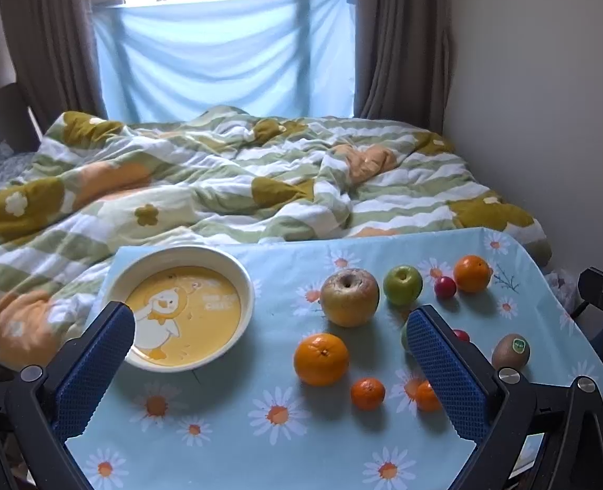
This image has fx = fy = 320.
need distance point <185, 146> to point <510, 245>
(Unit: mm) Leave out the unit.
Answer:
976
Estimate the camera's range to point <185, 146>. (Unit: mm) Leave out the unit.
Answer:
999
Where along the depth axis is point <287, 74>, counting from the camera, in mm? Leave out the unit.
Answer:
1445
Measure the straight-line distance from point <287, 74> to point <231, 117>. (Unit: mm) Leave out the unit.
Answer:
425
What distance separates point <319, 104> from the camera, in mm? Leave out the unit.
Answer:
1575
